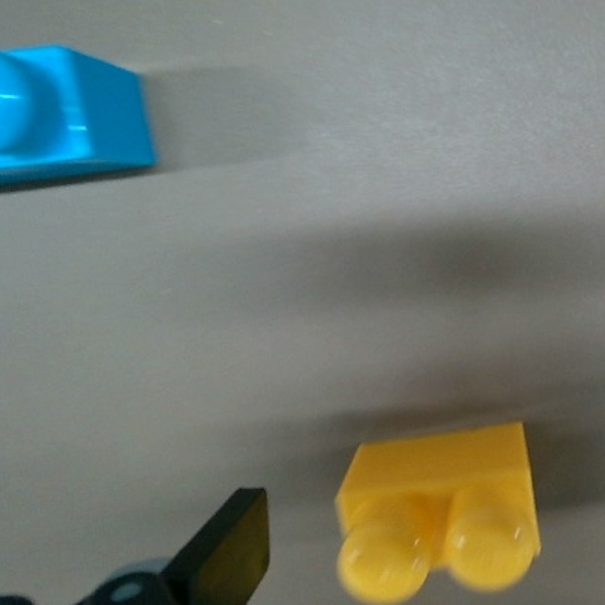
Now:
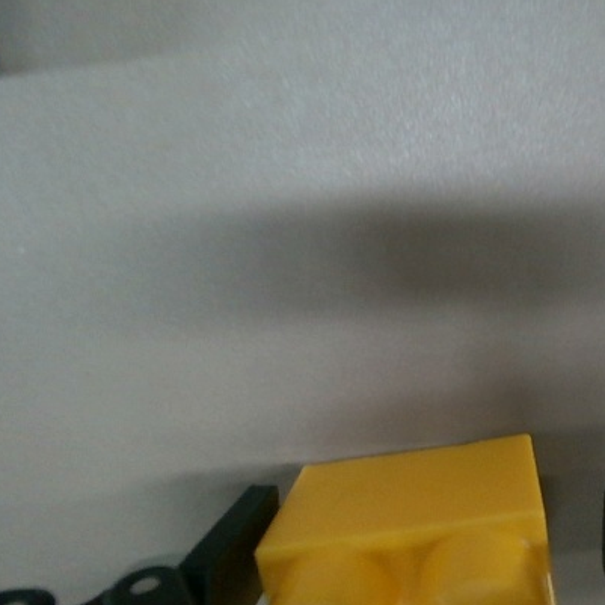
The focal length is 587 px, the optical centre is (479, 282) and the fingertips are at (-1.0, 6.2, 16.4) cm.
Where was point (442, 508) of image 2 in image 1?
[461, 469]
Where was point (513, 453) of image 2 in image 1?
[510, 434]
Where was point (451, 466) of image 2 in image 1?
[466, 443]
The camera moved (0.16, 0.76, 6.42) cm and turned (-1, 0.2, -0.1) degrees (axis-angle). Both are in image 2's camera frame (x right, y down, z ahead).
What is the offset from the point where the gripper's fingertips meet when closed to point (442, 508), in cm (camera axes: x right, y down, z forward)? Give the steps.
Match in image 1: (461, 469)
Lens distortion: small
Without the rotation = (461, 469) rotated by (1, -0.2, 0.1) degrees = (459, 458)
Shift in y = 458 - 508 = -50 px
Pixels from centre = 458 - 282 = 176 px
Depth = (focal length · move down - pixels from centre · move ahead) / shift = (587 · 0.76 - 176 · 6.42) / (-50) = (446.12 - 1129.92) / (-50) = -683.8 / (-50) = 13.7 cm
Right of the camera = (x - centre x) · depth / focal length = (442 - 479) · 13.7 / 587 = -0.9 cm
Down from the camera = (y - centre y) · depth / focal length = (508 - 282) · 13.7 / 587 = 5.3 cm
From the fingertips = (right, down, depth) - fingertips = (-0.9, 5.3, 13.7) - (-1.0, 6.2, 16.4) = (0.1, -0.9, -2.7) cm
Would closing now pinch that exact spot? maybe
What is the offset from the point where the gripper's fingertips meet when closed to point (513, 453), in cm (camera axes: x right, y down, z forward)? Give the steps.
Match in image 1: (510, 434)
Lens distortion: small
Without the rotation = (510, 434) rotated by (1, -0.2, 0.1) degrees = (508, 423)
Shift in y = 423 - 453 = -30 px
Pixels from centre = 423 - 282 = 141 px
Depth = (focal length · move down - pixels from centre · move ahead) / shift = (587 · 0.76 - 141 · 6.42) / (-30) = (446.12 - 905.22) / (-30) = -459.1 / (-30) = 15.3 cm
Right of the camera = (x - centre x) · depth / focal length = (513 - 479) · 15.3 / 587 = 0.9 cm
Down from the camera = (y - centre y) · depth / focal length = (453 - 282) · 15.3 / 587 = 4.5 cm
From the fingertips = (right, down, depth) - fingertips = (0.9, 4.5, 15.3) - (-1.0, 6.2, 16.4) = (1.9, -1.7, -1.1) cm
Would closing now pinch that exact spot? no
